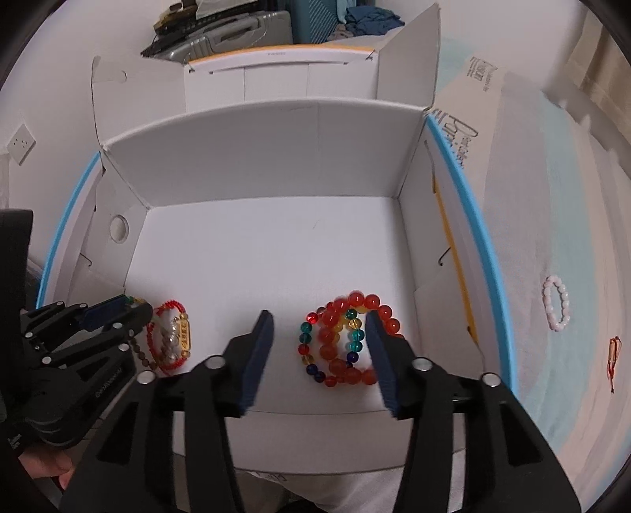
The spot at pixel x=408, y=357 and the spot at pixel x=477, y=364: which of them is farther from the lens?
The spot at pixel x=477, y=364

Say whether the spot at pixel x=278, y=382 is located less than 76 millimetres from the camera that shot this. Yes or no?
No

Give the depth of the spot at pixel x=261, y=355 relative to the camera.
93 millimetres

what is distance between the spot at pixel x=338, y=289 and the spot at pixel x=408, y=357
141 millimetres

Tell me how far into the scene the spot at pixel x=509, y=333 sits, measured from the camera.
90 millimetres

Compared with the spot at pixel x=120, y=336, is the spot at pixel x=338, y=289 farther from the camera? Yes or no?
Yes

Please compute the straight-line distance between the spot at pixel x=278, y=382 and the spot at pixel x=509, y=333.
176 millimetres

